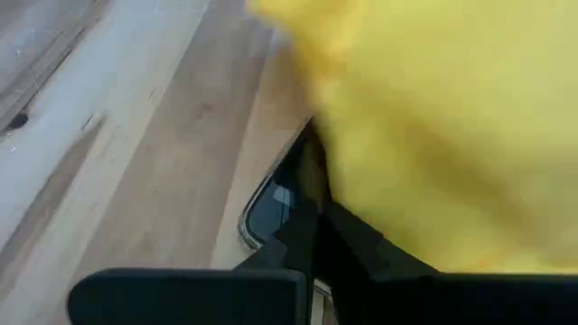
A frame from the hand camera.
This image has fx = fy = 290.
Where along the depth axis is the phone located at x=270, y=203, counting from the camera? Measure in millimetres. 110 millimetres.
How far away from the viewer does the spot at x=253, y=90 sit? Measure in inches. 5.8 inches.
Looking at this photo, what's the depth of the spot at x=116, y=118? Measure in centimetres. 12.6 centimetres.
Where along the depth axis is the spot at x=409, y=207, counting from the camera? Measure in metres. 0.098 metres.
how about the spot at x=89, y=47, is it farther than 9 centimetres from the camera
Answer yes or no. Yes.
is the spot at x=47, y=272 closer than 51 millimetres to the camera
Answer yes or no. No.
